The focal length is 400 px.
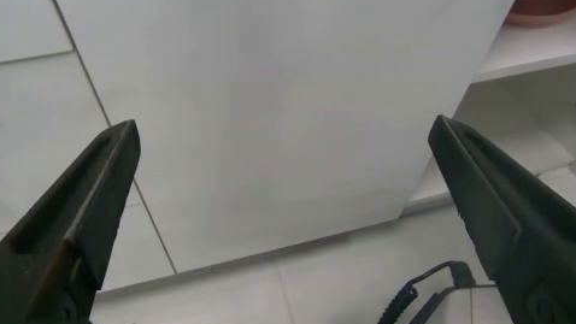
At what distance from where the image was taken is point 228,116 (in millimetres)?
394

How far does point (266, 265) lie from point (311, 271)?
0.282ft

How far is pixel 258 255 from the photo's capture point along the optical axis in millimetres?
791

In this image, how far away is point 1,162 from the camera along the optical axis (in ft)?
1.155

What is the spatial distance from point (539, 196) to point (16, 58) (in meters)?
0.323

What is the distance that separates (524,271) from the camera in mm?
92

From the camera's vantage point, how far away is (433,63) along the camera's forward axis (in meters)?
0.427

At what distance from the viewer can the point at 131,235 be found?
1.720 ft

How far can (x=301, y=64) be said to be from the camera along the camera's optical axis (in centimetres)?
36.8

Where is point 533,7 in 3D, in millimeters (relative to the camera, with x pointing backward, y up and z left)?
(-552, 206, -325)

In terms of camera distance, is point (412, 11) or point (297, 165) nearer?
point (412, 11)

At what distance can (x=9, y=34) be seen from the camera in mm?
260

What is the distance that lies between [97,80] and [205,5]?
0.353 feet

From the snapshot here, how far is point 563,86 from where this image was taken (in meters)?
0.794

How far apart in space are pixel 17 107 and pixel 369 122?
1.169 feet

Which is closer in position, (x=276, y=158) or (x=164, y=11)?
(x=164, y=11)

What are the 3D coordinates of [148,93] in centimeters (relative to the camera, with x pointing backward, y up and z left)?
(-33.8, 5.9, 12.2)

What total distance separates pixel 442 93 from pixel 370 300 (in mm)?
436

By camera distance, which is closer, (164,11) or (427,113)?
(164,11)

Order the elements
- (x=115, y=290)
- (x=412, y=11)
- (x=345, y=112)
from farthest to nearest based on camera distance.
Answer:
(x=115, y=290) > (x=345, y=112) > (x=412, y=11)

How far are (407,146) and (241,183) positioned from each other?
22.9 centimetres

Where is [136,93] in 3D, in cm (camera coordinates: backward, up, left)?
(-33.4, 5.9, 13.1)

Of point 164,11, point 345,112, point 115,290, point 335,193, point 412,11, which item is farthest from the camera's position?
point 115,290
